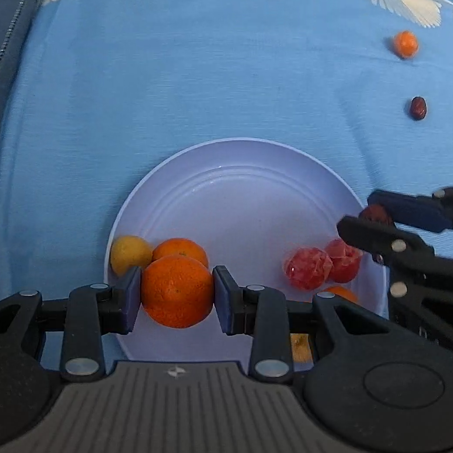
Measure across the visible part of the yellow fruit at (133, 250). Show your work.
Real size ~ 2.8 cm
Opposite edges: (109, 261), (150, 244)
Apparent size = sqrt((150 - 109)**2 + (261 - 244)**2) = 44 px
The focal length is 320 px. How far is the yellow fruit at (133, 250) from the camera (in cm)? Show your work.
Depth = focal length * real size / apparent size = 320 * 2.8 / 44 = 20.4 cm
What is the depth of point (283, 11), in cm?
35.2
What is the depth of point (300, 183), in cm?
23.9
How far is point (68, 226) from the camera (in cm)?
22.7
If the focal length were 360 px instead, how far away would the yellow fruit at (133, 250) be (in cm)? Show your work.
Depth = focal length * real size / apparent size = 360 * 2.8 / 44 = 22.9 cm
